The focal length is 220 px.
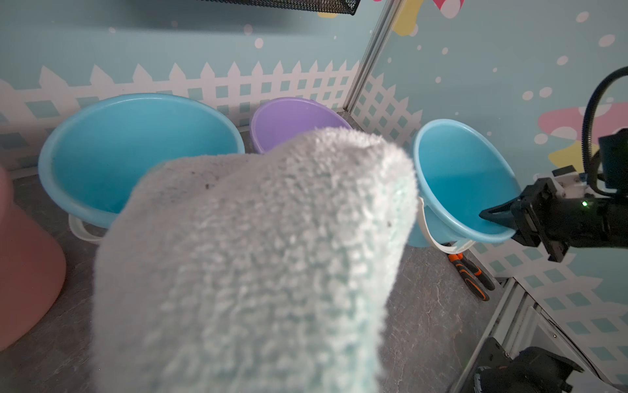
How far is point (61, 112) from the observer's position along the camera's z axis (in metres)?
0.40

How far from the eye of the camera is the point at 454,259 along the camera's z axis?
0.58 m

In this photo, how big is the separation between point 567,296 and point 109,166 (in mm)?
1003

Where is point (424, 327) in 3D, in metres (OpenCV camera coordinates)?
(0.229, 0.267, 0.460)

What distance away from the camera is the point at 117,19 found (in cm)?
35.8

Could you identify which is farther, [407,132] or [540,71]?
[407,132]

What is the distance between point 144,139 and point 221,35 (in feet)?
0.85

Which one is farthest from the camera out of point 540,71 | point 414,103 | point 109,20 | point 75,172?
point 414,103

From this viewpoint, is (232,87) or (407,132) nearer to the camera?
(232,87)

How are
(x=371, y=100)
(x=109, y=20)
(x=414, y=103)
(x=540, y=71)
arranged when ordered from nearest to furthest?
1. (x=109, y=20)
2. (x=540, y=71)
3. (x=414, y=103)
4. (x=371, y=100)

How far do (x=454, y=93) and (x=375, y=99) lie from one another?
26.2 cm

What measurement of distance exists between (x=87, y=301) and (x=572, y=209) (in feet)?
2.29

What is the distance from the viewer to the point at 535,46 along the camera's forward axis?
0.46 meters

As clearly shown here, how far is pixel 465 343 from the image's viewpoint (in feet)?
1.54

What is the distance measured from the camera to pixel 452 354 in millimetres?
447

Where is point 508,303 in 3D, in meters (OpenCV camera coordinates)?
(0.498, 0.269, 0.564)

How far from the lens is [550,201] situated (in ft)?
1.03

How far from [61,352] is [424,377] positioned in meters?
0.57

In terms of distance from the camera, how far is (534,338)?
538 millimetres

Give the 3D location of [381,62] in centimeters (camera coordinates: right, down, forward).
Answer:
(22.1, -40.6, 73.6)

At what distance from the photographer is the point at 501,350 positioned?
0.48 metres

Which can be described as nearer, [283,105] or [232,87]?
[283,105]

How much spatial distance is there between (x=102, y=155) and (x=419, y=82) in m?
0.76
